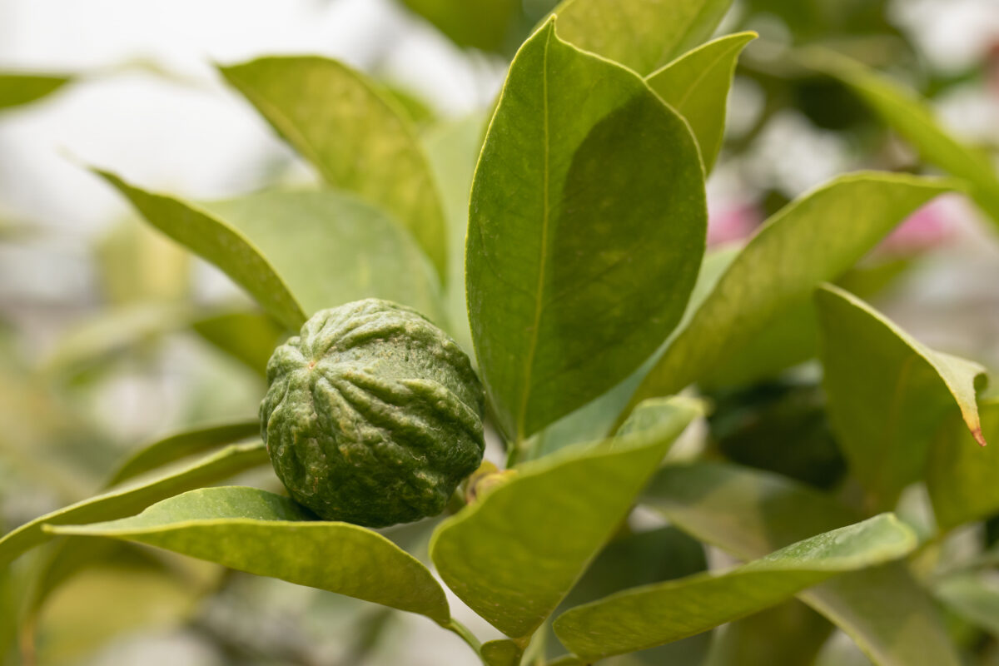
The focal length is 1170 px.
1. 0.029 metres wide hole, the wrinkled green fruit at x=371, y=415 pass or not
Reply YES or NO.
NO.
2. Set the gripper width for the green leaf at x=576, y=231: how wide is it, in meters?
0.044
3. Depth of the wrinkled green fruit at x=371, y=415 from the viewer, in meters?
0.208
